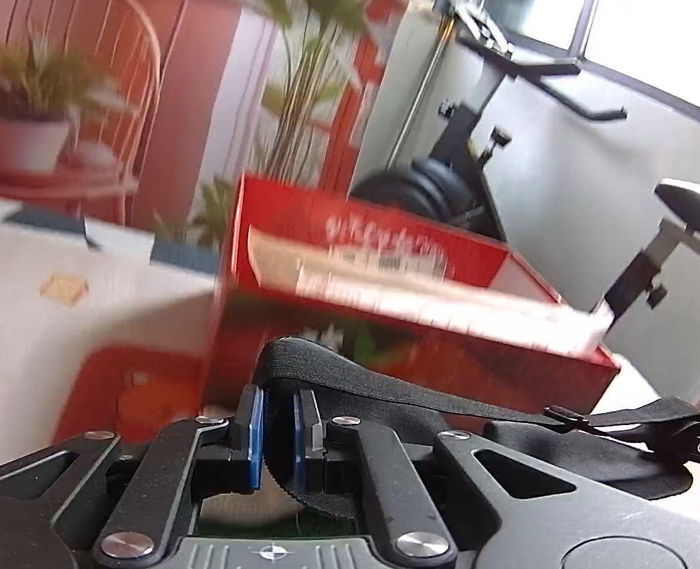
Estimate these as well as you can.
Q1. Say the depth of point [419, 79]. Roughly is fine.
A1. around 1.57 meters

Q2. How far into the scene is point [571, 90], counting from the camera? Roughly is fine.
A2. around 1.27 meters

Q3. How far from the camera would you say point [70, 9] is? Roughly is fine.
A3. around 0.59 meters

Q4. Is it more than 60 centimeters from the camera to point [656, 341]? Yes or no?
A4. yes

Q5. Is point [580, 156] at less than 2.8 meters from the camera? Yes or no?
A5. yes

